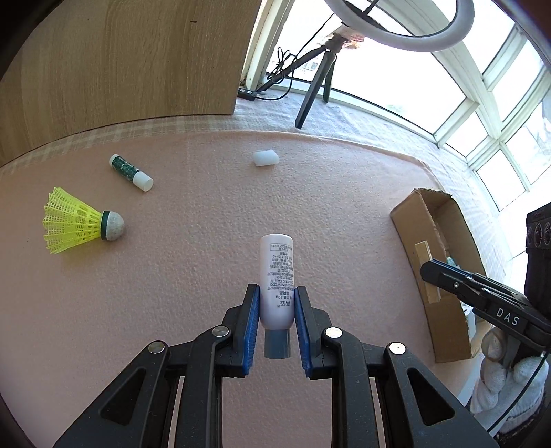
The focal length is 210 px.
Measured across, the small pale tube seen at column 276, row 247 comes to 0.7 inches.
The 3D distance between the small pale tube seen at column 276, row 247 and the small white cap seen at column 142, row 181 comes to 6.4 inches.
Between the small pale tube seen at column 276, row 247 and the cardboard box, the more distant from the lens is the cardboard box.
